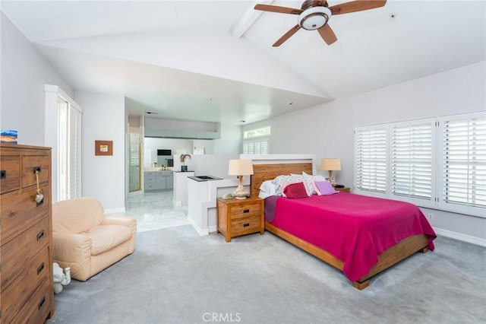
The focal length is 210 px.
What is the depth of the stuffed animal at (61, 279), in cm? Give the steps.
Edge pixels: (55, 262), (56, 294)
Actual size: about 30.5 cm
Size in pixels = sqrt((56 - 55)^2 + (294 - 262)^2) = 32 px
Depth = focal length * actual size / size in pixels = 210 * 30.5 / 32 = 200.2 cm
